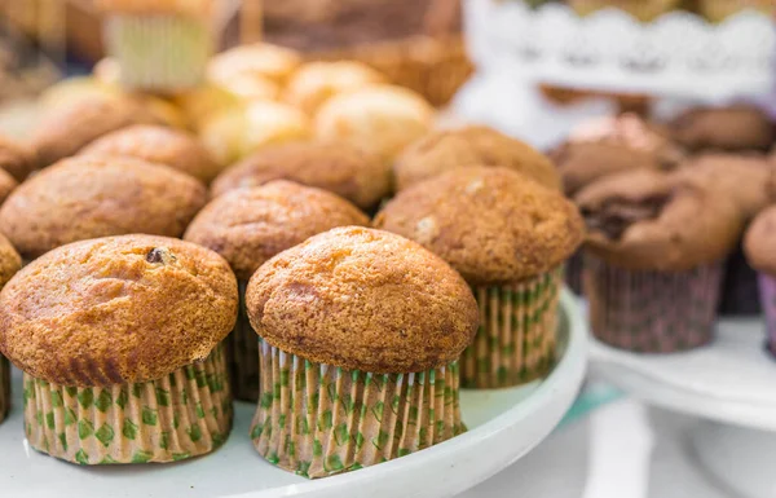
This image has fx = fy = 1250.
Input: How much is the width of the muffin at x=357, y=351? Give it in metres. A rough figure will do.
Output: 0.08 m
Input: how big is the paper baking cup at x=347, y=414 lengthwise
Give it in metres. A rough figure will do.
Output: 0.06 m
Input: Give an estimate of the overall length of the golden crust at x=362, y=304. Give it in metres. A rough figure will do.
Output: 0.07 m
